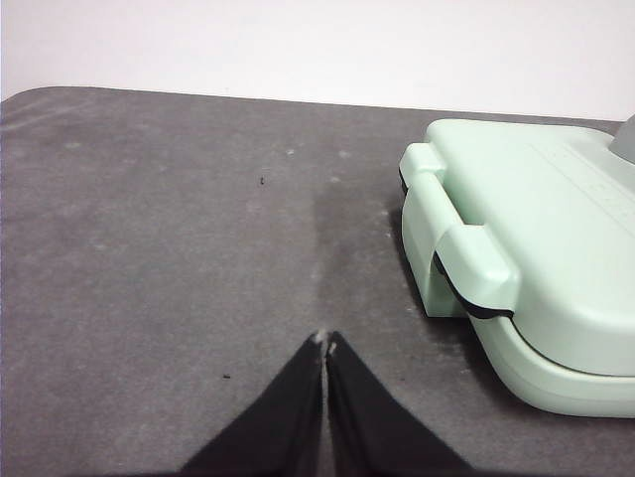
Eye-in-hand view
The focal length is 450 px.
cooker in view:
Yes
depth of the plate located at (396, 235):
Plate not found
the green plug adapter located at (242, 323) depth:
Not in frame
